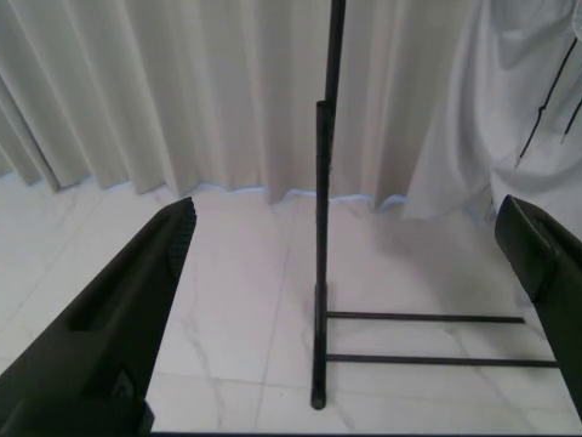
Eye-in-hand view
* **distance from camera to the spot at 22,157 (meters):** 1.6
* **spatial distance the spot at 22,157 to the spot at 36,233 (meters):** 0.3
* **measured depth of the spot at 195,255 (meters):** 1.4
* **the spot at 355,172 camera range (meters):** 1.6
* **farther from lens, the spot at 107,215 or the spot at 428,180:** spot at 107,215
